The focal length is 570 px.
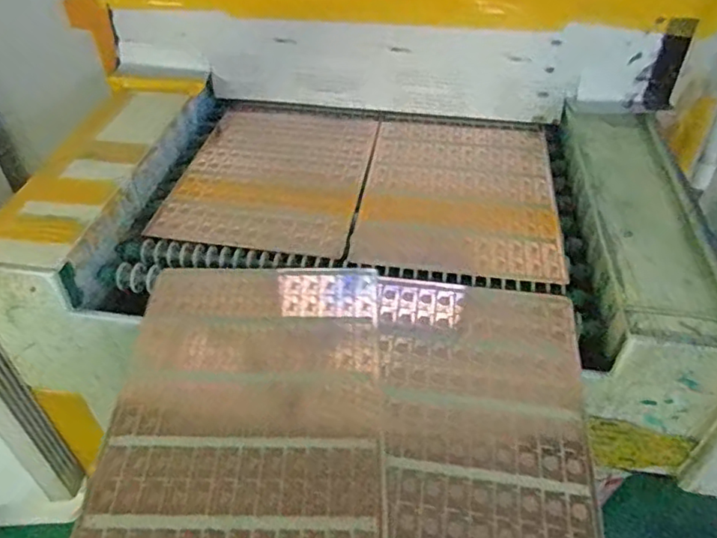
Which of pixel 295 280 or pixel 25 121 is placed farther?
pixel 25 121

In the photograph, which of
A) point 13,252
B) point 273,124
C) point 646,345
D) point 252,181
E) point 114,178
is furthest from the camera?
point 273,124

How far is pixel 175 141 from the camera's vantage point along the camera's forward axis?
1027 mm

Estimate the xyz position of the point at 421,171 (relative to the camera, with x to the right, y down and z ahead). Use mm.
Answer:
(109, -168, 995)

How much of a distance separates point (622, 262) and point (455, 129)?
1.588ft

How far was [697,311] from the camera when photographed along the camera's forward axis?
69.1cm

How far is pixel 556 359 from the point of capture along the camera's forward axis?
708 mm

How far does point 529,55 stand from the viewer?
104.3 centimetres

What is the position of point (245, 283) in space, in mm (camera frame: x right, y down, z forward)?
(-158, 20, 797)

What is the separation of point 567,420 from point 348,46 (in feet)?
2.58

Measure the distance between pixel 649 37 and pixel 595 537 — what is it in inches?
33.20

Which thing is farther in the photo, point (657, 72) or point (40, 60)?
point (40, 60)

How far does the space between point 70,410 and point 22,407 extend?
3.91 inches

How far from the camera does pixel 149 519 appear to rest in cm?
56.5

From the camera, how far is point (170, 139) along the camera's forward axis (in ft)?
3.32

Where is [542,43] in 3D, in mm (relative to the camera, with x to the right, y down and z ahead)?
(326, -400, 1027)

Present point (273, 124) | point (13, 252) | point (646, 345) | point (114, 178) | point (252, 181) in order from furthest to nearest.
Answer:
point (273, 124), point (252, 181), point (114, 178), point (13, 252), point (646, 345)

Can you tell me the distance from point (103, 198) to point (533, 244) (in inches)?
24.89

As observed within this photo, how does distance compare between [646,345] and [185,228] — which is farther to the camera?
[185,228]

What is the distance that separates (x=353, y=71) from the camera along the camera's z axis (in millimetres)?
1123

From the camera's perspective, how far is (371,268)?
0.82 metres

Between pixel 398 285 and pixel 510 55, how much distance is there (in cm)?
53.2

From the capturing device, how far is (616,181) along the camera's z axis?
852 millimetres
